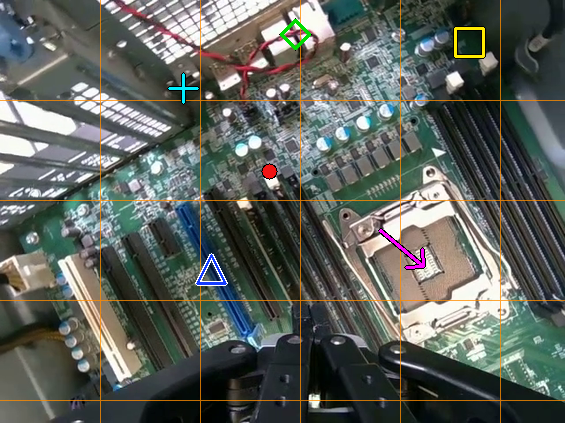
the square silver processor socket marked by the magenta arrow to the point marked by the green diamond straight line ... 15.1 centimetres
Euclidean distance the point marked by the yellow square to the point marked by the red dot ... 14.1 centimetres
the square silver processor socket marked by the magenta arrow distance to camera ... 20.9 centimetres
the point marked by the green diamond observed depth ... 18.2 centimetres
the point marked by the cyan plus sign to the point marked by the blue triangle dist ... 10.8 centimetres
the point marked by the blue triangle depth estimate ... 21.3 centimetres
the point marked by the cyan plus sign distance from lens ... 19.6 centimetres
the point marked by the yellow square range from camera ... 20.4 centimetres
